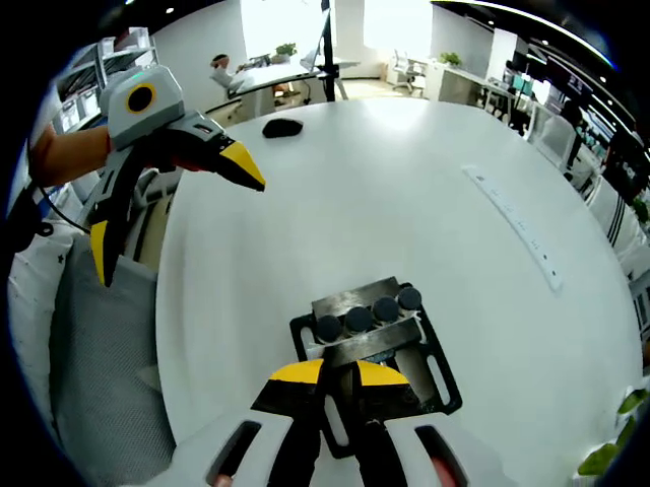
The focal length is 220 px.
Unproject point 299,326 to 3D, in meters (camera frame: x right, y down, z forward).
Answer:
(-0.036, 0.067, 0.209)

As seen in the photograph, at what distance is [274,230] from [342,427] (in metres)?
0.247

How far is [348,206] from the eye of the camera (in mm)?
297

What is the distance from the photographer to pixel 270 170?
35.2 centimetres

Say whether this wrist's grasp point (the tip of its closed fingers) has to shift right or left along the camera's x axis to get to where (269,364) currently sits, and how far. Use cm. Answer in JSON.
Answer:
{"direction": "left", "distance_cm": 7.0}

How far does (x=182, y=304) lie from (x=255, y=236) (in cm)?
13.8

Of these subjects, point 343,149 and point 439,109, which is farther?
point 439,109

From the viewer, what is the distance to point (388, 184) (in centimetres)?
32.2

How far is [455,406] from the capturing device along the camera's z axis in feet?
0.499

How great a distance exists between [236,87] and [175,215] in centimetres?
303.7

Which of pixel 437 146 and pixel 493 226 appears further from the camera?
pixel 437 146

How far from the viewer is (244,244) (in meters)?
0.270

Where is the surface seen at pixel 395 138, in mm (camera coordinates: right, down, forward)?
(133, -267, 407)

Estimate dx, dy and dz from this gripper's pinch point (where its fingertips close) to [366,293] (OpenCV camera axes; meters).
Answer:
(0.023, -0.032, 0.058)

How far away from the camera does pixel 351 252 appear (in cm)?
25.8

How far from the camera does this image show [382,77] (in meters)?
3.174

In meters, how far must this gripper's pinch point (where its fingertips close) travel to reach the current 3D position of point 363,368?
0.034

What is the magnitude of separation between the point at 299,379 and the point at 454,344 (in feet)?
0.614

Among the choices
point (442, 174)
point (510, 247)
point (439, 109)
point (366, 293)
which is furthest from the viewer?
point (439, 109)

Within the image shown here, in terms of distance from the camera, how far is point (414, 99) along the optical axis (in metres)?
0.587

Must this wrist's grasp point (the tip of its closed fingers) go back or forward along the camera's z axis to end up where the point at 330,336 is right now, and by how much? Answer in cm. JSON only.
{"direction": "forward", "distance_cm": 2.2}

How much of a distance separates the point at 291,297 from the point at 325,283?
4.0cm

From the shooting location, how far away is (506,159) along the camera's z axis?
1.300ft

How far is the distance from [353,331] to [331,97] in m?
0.864

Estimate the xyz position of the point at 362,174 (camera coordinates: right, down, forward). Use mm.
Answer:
(45, -142, 336)

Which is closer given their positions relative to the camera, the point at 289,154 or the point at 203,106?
the point at 289,154

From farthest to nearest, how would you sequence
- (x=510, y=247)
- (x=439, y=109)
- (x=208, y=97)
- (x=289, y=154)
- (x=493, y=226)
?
(x=208, y=97)
(x=439, y=109)
(x=289, y=154)
(x=493, y=226)
(x=510, y=247)
